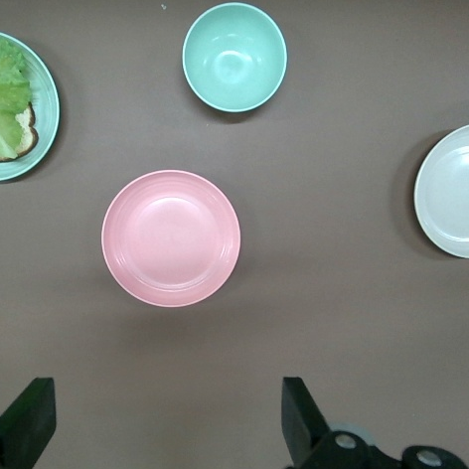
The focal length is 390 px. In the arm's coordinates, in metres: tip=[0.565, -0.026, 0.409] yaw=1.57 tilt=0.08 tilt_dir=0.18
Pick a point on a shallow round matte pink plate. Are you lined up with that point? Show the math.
Shallow round matte pink plate: pixel (172, 226)
Going straight down, the gripper lands at: (183, 237)
Error right in the picture ≈ -0.015 m
Error up in the picture ≈ 0.017 m
Picture right, in the arm's axes = (cos(yaw), sin(yaw)) = (cos(1.57), sin(1.57)) = (0.001, 1.000)
Picture up, in the arm's axes = (-sin(yaw), cos(yaw)) = (-1.000, 0.001)
Move = error right * picture right + error up * picture up = -0.015 * (0.001, 1.000) + 0.017 * (-1.000, 0.001) = (-0.017, -0.015) m
Target = tip + move = (0.565, -0.026) + (-0.017, -0.015) = (0.548, -0.041) m
Distance to move = sqrt((-0.017)^2 + (-0.015)^2) = 0.023 m
Lined up (within 0.02 m)? 0.023 >= 0.02, so no
